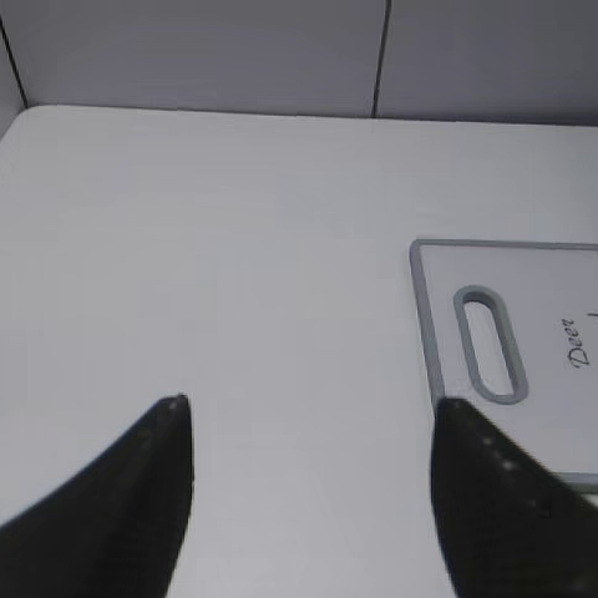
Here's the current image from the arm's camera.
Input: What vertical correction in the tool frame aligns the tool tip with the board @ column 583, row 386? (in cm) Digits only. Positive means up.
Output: -15.0
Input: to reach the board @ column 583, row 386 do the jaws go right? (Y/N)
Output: Y.
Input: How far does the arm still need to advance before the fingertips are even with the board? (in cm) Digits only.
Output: 28.1
